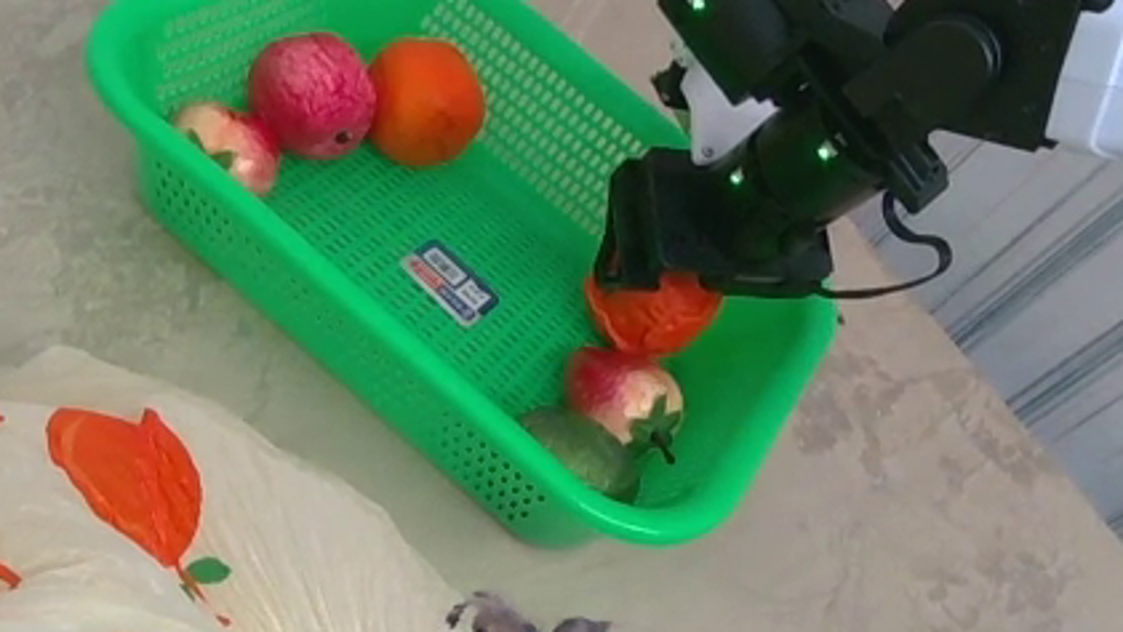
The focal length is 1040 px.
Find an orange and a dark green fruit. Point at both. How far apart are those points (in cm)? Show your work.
Orange: at (430, 108), depth ~ 59.5 cm
Dark green fruit: at (574, 438), depth ~ 50.3 cm
Offset across the image ~ 19.4 cm
Depth offset = 59.5 - 50.3 = 9.2 cm
Straight-line distance = sqrt(offset across the image**2 + depth offset**2) = sqrt(19.4**2 + 9.2**2) = 21.5 cm
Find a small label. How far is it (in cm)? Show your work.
Location: (449, 281)
Edges: (418, 252), (484, 314)
Span in pixels = sqrt((484 - 418)**2 + (314 - 252)**2) = 91 px
True span ~ 5.3 cm
Distance from the camera = focal length * true span / span in pixels = 1040 * 5.3 / 91 = 60.6 cm
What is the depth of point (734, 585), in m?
0.565
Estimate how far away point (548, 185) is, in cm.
66.1
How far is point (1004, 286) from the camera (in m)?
0.815
